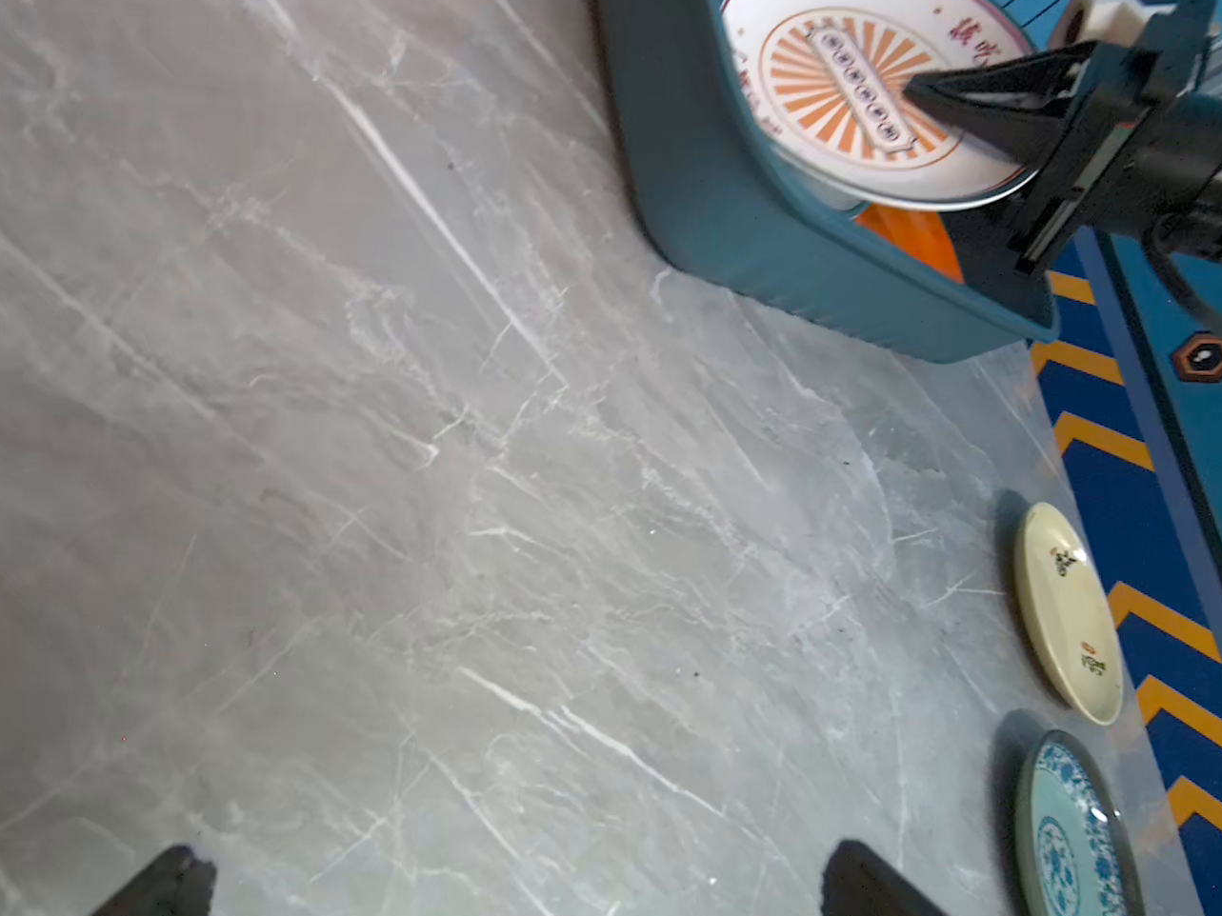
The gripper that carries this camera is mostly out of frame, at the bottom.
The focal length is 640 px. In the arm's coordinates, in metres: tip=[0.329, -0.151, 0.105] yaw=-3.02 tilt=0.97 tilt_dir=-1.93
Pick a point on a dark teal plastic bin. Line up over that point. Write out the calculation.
Dark teal plastic bin: pixel (733, 219)
Going straight down, the gripper lands at: (314, 838)
Error right in the picture ≈ 0.138 m
Error up in the picture ≈ 0.220 m
Picture right, in the arm's axes = (cos(yaw), sin(yaw)) = (cos(-3.02), sin(-3.02)) = (-0.993, -0.121)
Picture up, in the arm's axes = (-sin(yaw), cos(yaw)) = (0.121, -0.993)
Move = error right × picture right + error up × picture up = 0.138 × (-0.993, -0.121) + 0.220 × (0.121, -0.993) = (-0.110, -0.235) m
Goal = tip + move = (0.329, -0.151) + (-0.110, -0.235) = (0.219, -0.386) m
Length of the move = √((-0.110)² + (-0.235)²) = 0.259 m
Lined up before the move (within 0.02 m)? 0.259 ≥ 0.02, so no
